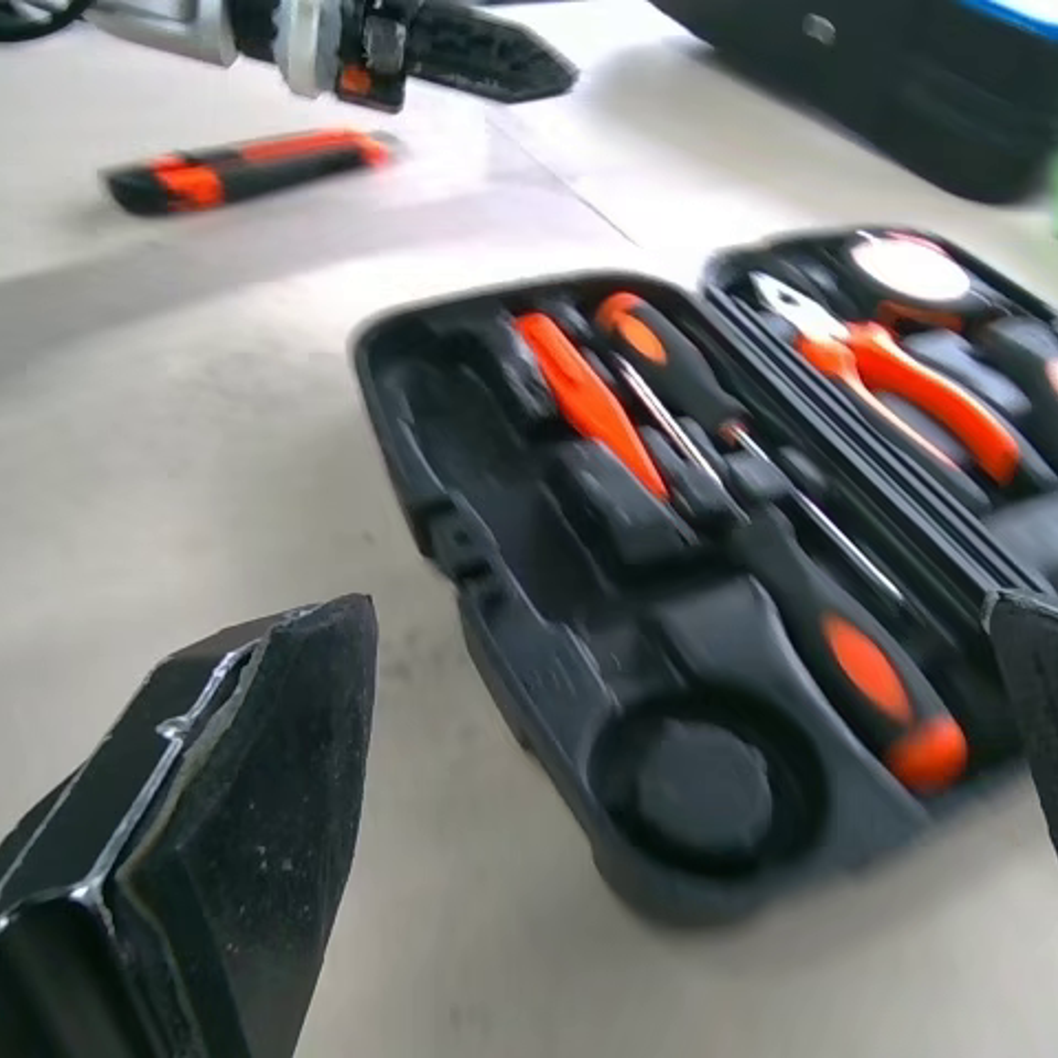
The object referred to as the black-and-orange screwdriver at 181,181 is roughly 141 mm long.
The black-and-orange screwdriver at 181,181 and the case at 642,666 sit about 324 mm from each other.
The black-and-orange screwdriver at 181,181 sits 392 mm from the camera.
